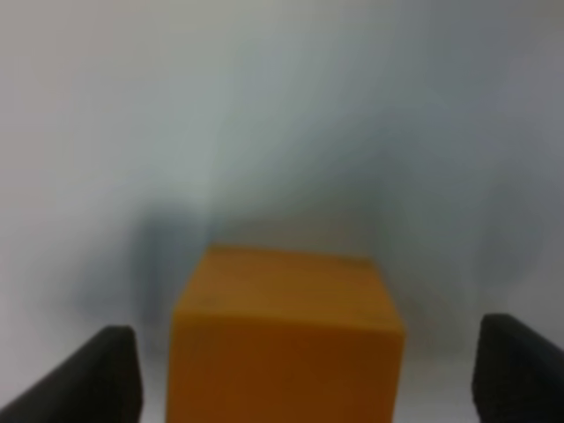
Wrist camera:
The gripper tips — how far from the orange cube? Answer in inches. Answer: 1.2 inches
